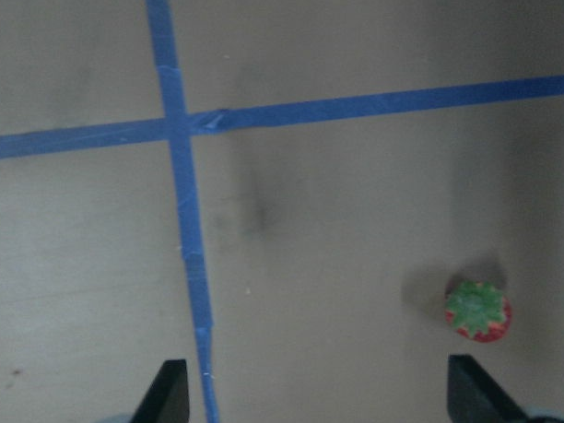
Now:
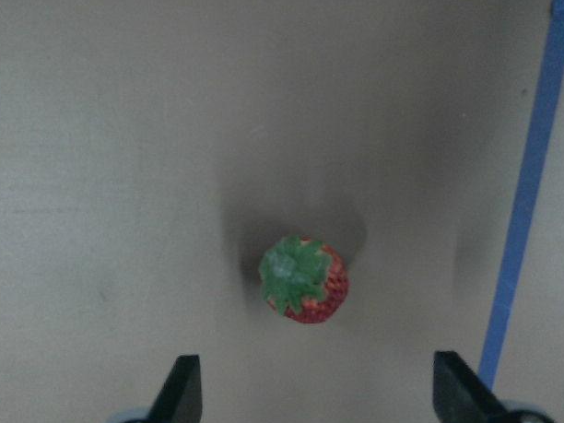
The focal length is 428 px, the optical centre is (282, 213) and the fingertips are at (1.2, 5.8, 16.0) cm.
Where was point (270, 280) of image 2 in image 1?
[463, 313]
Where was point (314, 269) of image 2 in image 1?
[495, 302]
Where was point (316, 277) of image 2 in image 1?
[497, 307]
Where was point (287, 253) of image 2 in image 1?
[473, 293]
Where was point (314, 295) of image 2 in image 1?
[498, 320]
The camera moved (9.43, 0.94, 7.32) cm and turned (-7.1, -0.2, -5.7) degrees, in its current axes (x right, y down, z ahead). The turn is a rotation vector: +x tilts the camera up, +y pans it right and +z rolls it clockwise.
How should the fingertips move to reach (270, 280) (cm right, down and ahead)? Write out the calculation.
In image 1: (463, 313)
Lens distortion: small
Without the rotation = (463, 313) rotated by (7.1, 0.2, 5.7) degrees = (453, 276)
Disparity in x = 453 - 270 = 183 px
Pixels from centre = 453 - 282 = 171 px
Depth = (focal length * move right - pixels from centre * move ahead) / disparity = (428 * 9.43 - 171 * 7.32) / 183 = (4036.04 - 1251.72) / 183 = 2784.32 / 183 = 15.2 cm
Right of the camera = (x - centre x) * depth / focal length = (270 - 282) * 15.2 / 428 = -0.4 cm
Down from the camera = (y - centre y) * depth / focal length = (280 - 213) * 15.2 / 428 = 2.4 cm
Offset = (right, down, depth) - fingertips = (-0.4, 2.4, 15.2) - (1.2, 5.8, 16.0) = (-1.6, -3.4, -0.8) cm
Would the fingertips close on that exact spot? no
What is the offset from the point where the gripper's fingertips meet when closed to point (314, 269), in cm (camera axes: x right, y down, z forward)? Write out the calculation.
In image 1: (495, 302)
Lens distortion: small
Without the rotation = (495, 302) rotated by (7.1, 0.2, 5.7) degrees = (485, 268)
Disparity in x = 485 - 314 = 171 px
Pixels from centre = 485 - 282 = 203 px
Depth = (focal length * move right - pixels from centre * move ahead) / disparity = (428 * 9.43 - 203 * 7.32) / 171 = (4036.04 - 1485.96) / 171 = 2550.08 / 171 = 14.9 cm
Right of the camera = (x - centre x) * depth / focal length = (314 - 282) * 14.9 / 428 = 1.1 cm
Down from the camera = (y - centre y) * depth / focal length = (269 - 213) * 14.9 / 428 = 1.9 cm
Offset = (right, down, depth) - fingertips = (1.1, 1.9, 14.9) - (1.2, 5.8, 16.0) = (-0.1, -3.9, -1.1) cm
Would the fingertips close on that exact spot? no
